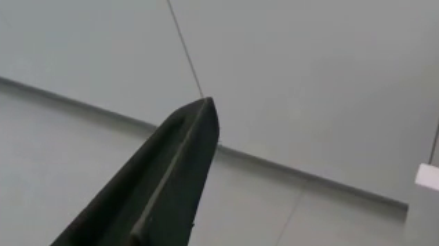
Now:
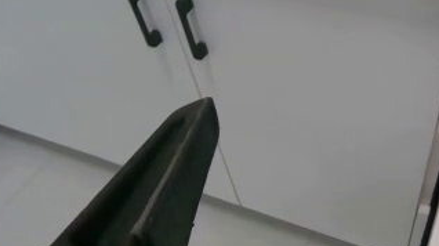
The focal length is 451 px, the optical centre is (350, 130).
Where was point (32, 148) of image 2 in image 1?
out of view
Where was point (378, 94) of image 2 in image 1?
out of view
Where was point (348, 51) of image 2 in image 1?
out of view
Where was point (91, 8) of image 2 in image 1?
out of view
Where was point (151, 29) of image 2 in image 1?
out of view
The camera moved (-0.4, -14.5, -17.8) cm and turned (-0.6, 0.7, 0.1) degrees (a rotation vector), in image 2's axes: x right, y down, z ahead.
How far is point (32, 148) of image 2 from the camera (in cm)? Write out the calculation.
Match in image 1: out of view, so can't triangulate
Depth ≈ 117.5 cm
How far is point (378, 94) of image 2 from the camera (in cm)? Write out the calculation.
Match in image 1: out of view, so can't triangulate
Depth ≈ 58.8 cm
